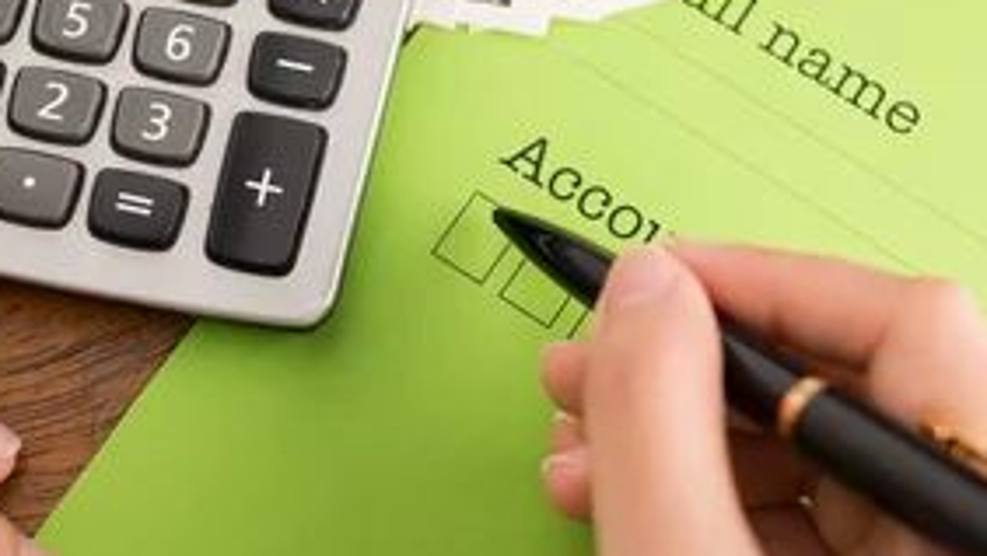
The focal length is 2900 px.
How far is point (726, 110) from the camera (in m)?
0.506
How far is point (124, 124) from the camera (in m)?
0.488
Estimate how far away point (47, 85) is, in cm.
49.0
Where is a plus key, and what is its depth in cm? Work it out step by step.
Position in the image: (264, 194)
Opposite edges: (246, 271), (285, 117)
Span in pixels = sqrt((285 - 246)^2 + (271 - 117)^2) = 159 px
Actual span: about 2.7 cm
Distance from the camera = focal length * actual span / span in pixels = 2900 * 2.7 / 159 = 49.2 cm
